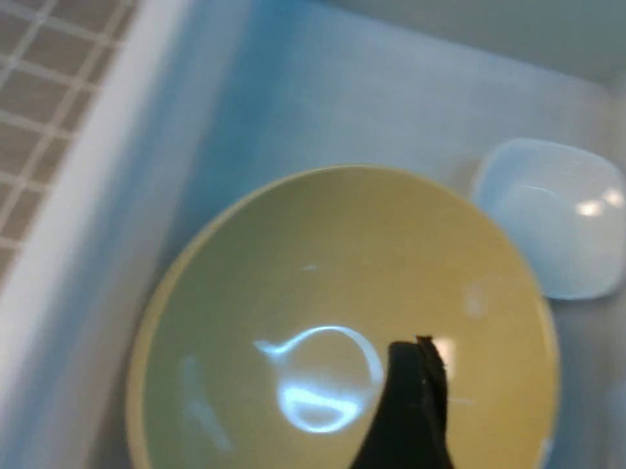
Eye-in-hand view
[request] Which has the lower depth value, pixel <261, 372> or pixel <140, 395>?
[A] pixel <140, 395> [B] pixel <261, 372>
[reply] A
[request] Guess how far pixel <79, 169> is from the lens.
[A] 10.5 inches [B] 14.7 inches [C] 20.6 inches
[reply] A
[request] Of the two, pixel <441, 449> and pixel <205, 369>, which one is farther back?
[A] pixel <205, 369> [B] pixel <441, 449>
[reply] A
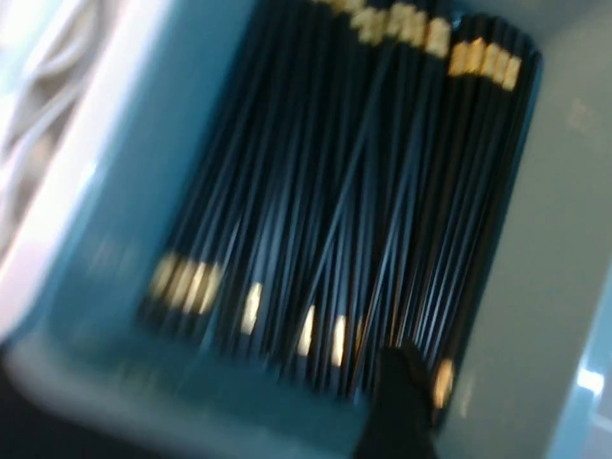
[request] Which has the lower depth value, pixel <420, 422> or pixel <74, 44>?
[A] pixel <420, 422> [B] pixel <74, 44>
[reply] A
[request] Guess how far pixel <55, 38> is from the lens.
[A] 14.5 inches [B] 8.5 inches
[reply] B
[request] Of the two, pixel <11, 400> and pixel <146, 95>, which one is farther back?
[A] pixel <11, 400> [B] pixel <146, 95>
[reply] A
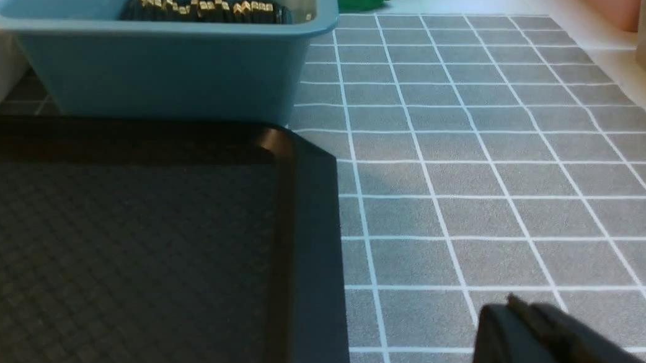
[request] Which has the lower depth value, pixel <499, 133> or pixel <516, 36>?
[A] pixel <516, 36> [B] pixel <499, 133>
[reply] B
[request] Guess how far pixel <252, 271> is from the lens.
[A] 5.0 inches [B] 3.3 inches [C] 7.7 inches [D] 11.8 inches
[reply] D
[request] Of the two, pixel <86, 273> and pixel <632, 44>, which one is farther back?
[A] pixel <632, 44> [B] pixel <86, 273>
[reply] A
